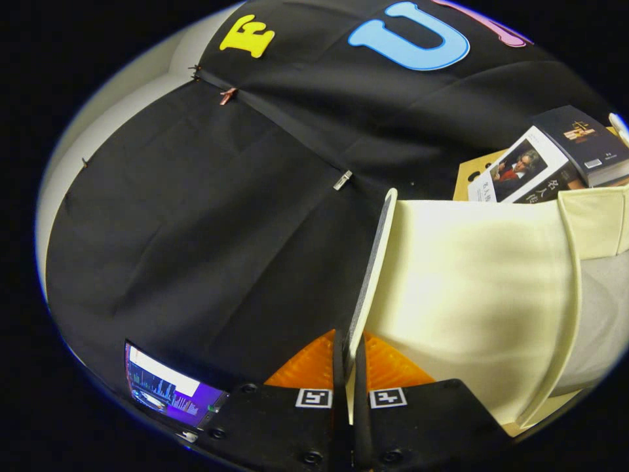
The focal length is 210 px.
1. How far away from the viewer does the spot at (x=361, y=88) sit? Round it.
0.51 metres
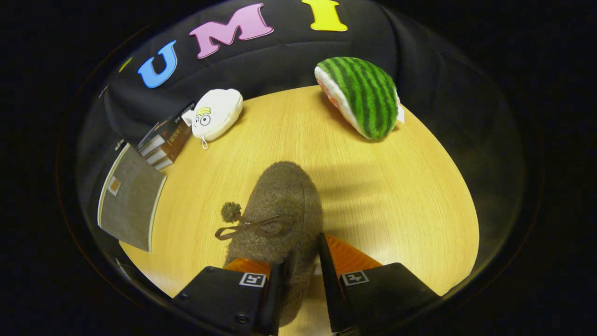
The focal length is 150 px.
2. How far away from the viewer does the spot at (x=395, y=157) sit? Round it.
0.23 metres
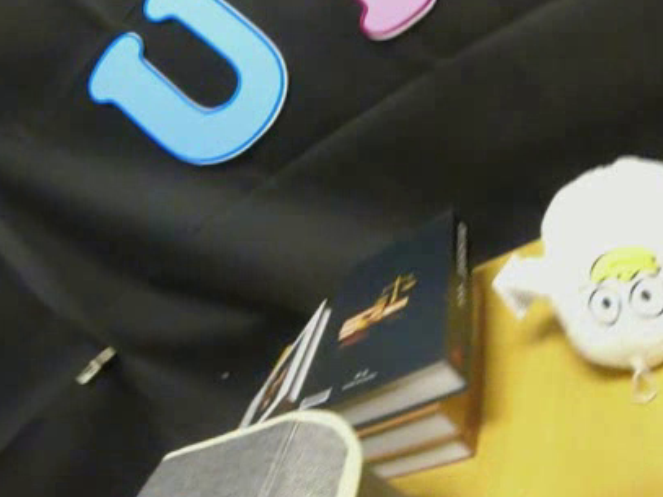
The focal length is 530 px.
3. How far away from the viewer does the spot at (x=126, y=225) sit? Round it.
0.94 metres
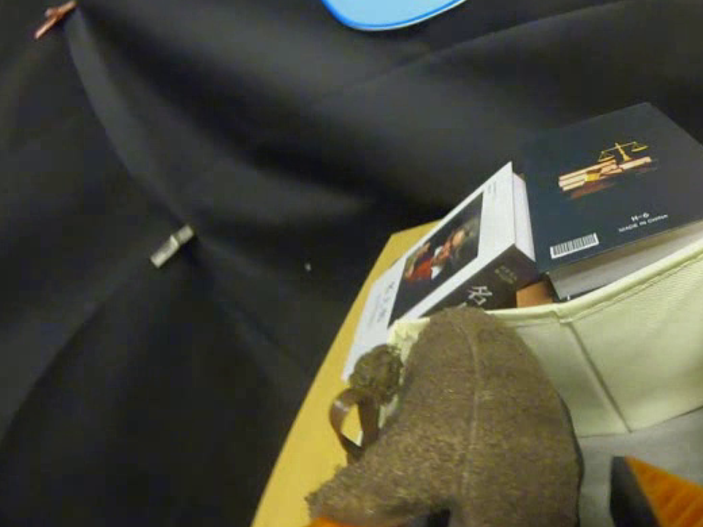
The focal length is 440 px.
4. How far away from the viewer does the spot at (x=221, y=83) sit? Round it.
0.70 metres
